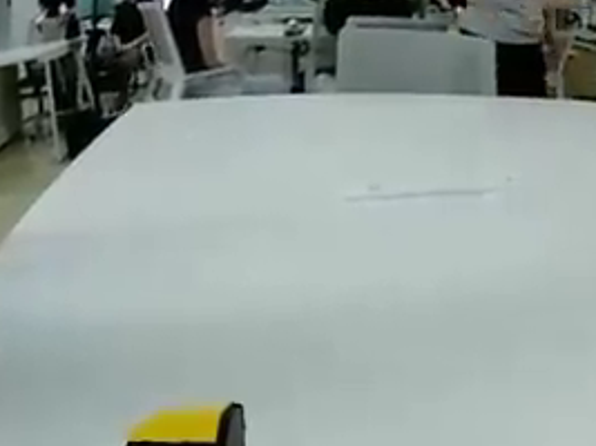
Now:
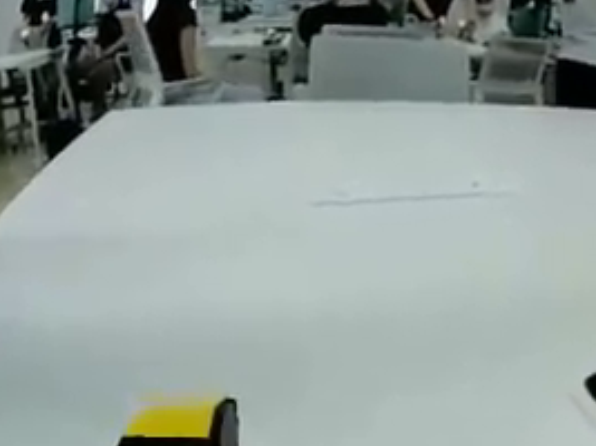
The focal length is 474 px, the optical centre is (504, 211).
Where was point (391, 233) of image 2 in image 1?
[418, 228]
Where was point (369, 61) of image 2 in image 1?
[392, 53]
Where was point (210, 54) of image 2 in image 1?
[231, 45]
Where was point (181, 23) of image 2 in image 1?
[199, 13]
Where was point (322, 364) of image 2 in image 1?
[352, 361]
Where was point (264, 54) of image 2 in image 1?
[286, 45]
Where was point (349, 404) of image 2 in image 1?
[379, 401]
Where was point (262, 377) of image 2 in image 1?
[283, 375]
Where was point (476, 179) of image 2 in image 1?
[501, 174]
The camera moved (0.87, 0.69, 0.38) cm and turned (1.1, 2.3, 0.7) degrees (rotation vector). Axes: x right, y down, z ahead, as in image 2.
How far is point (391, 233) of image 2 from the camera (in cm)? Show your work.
Match in image 1: (418, 228)
Lens distortion: small
With the camera's turn undone = (418, 228) rotated by (-1.1, -2.3, -0.7) degrees = (398, 238)
Parallax in x = 398 - 391 = 7 px, too small to triangulate
Depth: about 52.7 cm
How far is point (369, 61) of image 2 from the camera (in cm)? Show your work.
Match in image 1: (392, 53)
Lens distortion: too large to triangulate
Depth: about 117.2 cm
